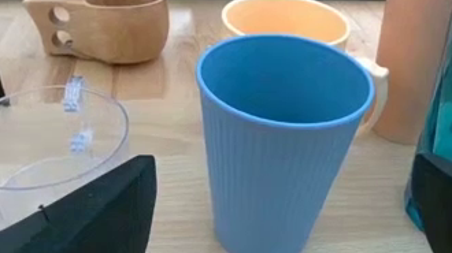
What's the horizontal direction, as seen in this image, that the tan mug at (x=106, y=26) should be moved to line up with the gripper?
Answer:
Right.
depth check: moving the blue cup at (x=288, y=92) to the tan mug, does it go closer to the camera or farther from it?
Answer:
Farther.
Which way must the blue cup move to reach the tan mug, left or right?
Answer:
Left.
